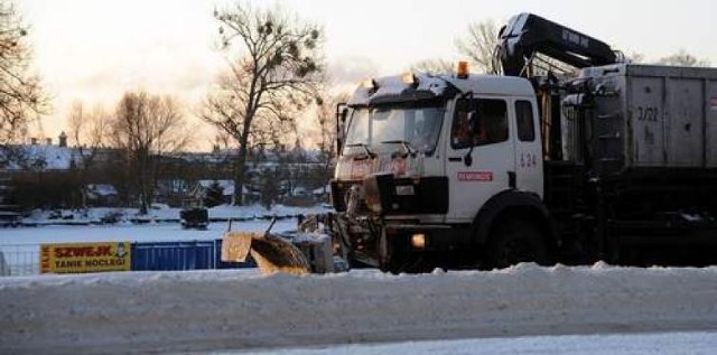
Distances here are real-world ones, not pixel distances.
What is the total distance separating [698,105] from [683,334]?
6.27 meters

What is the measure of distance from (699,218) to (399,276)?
6.24 meters

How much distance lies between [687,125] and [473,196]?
13.8 ft

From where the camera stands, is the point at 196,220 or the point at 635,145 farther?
the point at 196,220

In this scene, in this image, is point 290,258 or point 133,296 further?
point 290,258

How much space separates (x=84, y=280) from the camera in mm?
9906

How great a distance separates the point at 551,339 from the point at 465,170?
12.5 feet

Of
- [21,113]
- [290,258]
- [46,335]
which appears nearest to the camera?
[46,335]

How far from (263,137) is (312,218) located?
52.6 meters

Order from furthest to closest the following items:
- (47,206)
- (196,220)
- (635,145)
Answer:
(47,206), (196,220), (635,145)

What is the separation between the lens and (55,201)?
69.6 metres

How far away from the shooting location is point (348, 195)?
1329 centimetres

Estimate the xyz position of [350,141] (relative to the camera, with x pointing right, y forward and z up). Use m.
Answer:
(-0.12, 13.62, 0.50)

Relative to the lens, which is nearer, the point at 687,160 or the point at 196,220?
the point at 687,160

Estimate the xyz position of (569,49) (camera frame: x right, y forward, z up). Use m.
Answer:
(3.56, 16.61, 2.16)

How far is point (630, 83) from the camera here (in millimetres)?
14258

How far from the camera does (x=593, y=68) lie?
48.0 feet

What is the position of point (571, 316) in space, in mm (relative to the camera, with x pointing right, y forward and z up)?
(2245, 10352, -1461)

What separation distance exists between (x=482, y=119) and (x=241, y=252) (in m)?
3.56

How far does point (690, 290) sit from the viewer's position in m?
11.1

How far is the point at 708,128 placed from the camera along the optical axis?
49.6 ft

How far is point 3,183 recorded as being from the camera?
6700 cm

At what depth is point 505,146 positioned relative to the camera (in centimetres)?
1301
